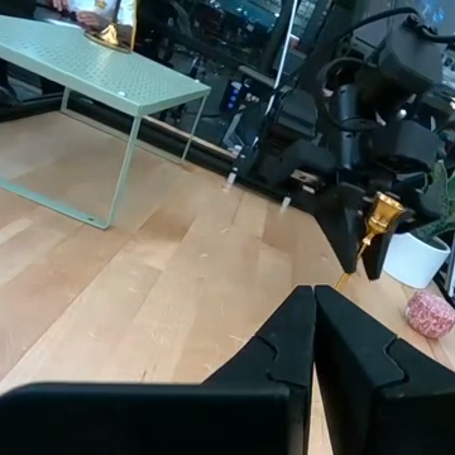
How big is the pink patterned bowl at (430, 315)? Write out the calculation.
Physical span ≈ 5.8 cm
Edge pixels: (412, 298), (446, 332)
Span in the image = √((446 − 412)² + (332 − 298)²) = 48 px
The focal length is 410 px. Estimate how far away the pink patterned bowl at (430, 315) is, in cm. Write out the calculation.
Distance from the camera = focal length × physical span / span in the image = 410 × 5.8 / 48 = 49.5 cm
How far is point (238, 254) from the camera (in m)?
0.502
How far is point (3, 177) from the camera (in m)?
0.428
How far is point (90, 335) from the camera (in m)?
0.297
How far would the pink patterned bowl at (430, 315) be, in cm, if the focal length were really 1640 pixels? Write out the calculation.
Distance from the camera = focal length × physical span / span in the image = 1640 × 5.8 / 48 = 198.2 cm
